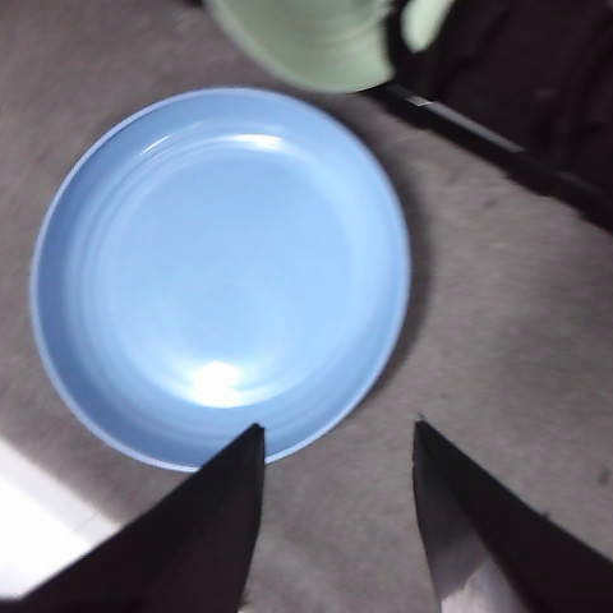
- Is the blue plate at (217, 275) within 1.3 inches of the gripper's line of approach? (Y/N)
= N
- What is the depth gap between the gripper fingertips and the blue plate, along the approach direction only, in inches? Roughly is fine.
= 8
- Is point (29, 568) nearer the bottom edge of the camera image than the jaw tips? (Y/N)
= Y
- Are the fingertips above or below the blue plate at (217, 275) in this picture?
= below
